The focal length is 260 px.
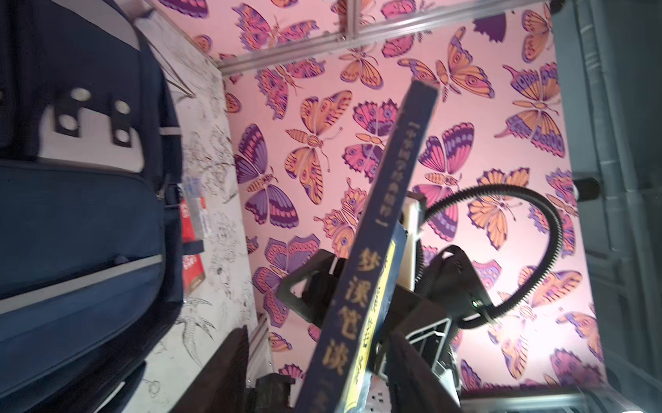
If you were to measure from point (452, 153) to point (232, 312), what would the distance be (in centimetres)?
68.5

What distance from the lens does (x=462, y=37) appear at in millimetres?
706

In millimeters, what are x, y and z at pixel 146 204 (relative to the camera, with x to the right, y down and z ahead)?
(-223, -2, 309)

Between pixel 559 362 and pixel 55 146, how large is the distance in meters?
1.111

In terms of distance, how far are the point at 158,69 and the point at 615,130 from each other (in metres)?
2.456

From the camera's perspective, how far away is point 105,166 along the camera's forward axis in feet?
0.886

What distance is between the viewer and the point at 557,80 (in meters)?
0.697

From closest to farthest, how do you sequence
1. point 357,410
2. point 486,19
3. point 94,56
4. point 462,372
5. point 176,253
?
point 357,410 → point 94,56 → point 176,253 → point 486,19 → point 462,372

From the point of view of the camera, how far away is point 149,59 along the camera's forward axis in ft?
1.153

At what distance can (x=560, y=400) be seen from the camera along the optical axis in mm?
742

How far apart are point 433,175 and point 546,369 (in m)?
0.583

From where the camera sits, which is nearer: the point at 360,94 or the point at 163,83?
the point at 163,83

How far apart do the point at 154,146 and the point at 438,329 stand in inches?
15.37

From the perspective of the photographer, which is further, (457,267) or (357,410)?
(457,267)

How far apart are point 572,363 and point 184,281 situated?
993 millimetres

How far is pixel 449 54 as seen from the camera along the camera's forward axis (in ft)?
2.336

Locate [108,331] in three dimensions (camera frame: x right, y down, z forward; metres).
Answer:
(-0.209, 0.110, 0.241)

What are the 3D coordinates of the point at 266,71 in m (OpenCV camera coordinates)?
(-0.196, -0.379, 0.768)

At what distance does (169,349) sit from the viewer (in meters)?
0.411

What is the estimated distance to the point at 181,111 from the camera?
0.521 metres

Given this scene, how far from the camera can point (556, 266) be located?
2.418ft

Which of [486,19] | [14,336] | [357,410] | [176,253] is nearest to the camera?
[357,410]

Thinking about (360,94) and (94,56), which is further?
(360,94)
